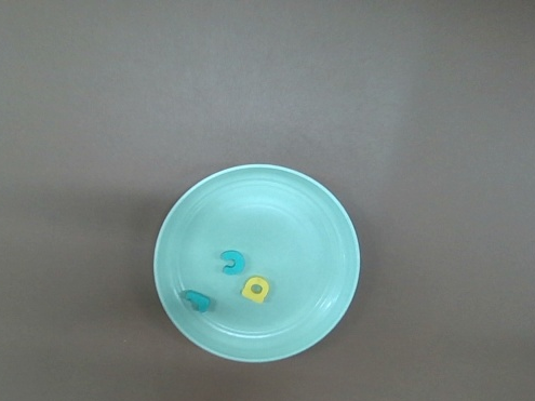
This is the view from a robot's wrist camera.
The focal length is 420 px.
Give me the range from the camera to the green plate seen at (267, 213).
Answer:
40.8 centimetres
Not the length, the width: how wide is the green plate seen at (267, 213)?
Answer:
19.8 centimetres
